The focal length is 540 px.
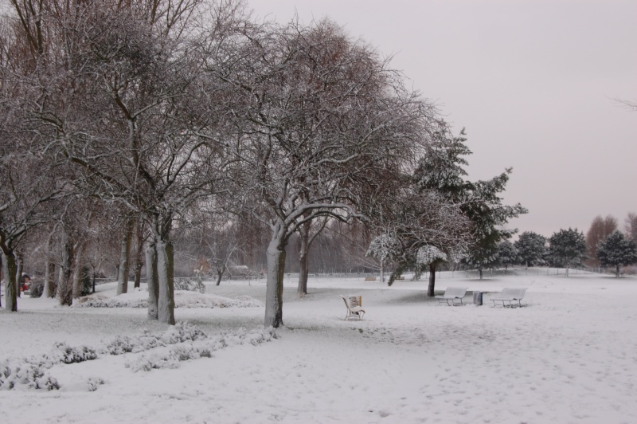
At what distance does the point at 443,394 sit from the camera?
28.5 feet

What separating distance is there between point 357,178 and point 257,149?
276cm

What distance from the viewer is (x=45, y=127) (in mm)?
14797

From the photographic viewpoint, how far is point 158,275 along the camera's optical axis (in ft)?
50.9

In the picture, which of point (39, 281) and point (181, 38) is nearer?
point (181, 38)

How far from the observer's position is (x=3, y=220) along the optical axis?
19.6m

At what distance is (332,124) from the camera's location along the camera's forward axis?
13531 millimetres

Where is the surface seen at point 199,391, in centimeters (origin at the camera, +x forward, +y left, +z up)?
(789, 173, -261)

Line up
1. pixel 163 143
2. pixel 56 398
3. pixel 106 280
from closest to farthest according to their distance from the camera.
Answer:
pixel 56 398 → pixel 163 143 → pixel 106 280

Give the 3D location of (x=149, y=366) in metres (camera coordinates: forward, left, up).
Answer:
(8.88, 2.77, -2.52)

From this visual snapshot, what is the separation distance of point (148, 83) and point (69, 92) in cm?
250

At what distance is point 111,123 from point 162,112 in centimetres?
149

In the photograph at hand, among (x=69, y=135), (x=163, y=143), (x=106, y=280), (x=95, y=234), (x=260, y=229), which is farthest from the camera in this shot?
(x=106, y=280)

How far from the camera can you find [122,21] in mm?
12492

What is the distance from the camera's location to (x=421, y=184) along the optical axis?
29953 millimetres

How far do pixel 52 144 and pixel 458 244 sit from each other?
9.71m

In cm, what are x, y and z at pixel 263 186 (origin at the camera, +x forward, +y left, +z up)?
(1211, 124, 56)

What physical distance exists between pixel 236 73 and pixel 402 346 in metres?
7.81

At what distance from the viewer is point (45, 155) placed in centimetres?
1423

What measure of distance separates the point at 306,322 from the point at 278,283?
3733 millimetres

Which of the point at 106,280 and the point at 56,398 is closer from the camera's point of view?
the point at 56,398

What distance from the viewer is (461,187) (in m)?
30.4

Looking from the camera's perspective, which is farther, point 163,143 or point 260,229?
point 260,229
